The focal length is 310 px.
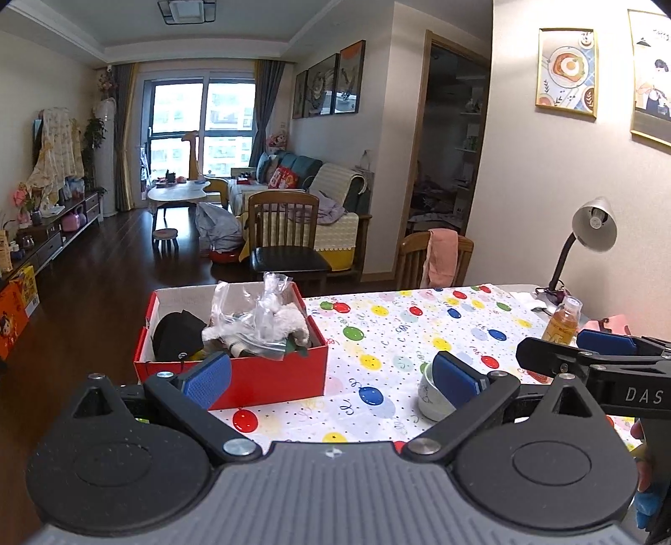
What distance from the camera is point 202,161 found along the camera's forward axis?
4399 millimetres

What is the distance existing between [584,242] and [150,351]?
101.6 centimetres

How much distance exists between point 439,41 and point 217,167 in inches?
150.49

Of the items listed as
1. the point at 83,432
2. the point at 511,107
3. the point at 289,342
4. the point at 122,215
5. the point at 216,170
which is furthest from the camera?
the point at 216,170

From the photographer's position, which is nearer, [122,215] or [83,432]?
[83,432]

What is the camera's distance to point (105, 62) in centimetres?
260.6

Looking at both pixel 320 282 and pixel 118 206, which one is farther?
pixel 118 206

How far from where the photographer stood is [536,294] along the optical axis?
3.000ft

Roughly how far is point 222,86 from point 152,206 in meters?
2.51

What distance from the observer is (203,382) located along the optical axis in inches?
4.44

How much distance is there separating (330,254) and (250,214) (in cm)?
63.7

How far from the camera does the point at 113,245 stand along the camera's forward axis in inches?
108.90

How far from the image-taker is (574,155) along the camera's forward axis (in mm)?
827

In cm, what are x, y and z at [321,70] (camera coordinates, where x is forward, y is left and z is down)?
(293.9, 12.0, -234.0)

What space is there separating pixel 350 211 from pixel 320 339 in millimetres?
1897

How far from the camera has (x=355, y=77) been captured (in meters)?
2.30

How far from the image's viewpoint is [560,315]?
495 mm

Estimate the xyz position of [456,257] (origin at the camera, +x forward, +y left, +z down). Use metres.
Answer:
(1.367, -0.573, -0.104)

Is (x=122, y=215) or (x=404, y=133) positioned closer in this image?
(x=404, y=133)

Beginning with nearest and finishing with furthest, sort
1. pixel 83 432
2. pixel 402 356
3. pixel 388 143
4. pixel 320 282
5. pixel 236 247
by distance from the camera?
pixel 83 432 → pixel 402 356 → pixel 320 282 → pixel 388 143 → pixel 236 247

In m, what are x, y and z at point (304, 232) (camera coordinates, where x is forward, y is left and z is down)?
(2.014, 0.178, -0.311)

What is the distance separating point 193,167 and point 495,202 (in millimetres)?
4158

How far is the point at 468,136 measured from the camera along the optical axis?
2937 millimetres
